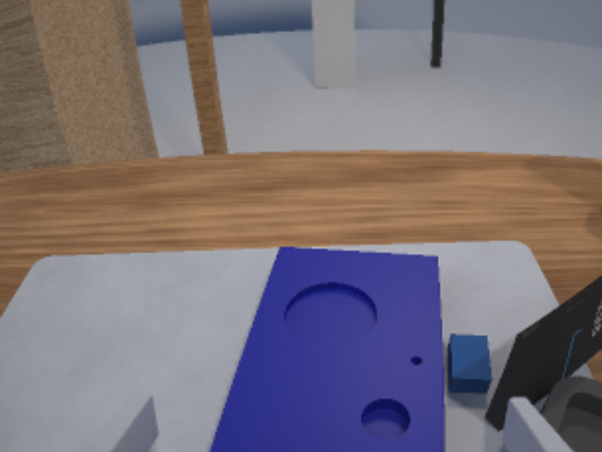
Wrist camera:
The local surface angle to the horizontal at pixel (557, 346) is 80°.
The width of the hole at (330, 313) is 42 mm.
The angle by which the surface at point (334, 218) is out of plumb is 90°.
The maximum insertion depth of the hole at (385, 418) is 7 mm.
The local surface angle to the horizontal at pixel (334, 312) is 0°.
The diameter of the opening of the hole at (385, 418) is 18 mm.
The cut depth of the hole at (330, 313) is 4 mm.
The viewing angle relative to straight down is 55°.
